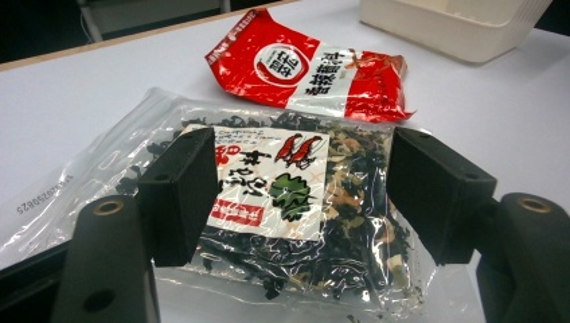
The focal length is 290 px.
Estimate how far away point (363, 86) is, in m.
0.294
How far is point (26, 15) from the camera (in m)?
1.527
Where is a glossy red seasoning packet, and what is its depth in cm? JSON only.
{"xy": [296, 73], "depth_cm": 33.9}
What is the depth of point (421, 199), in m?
0.090
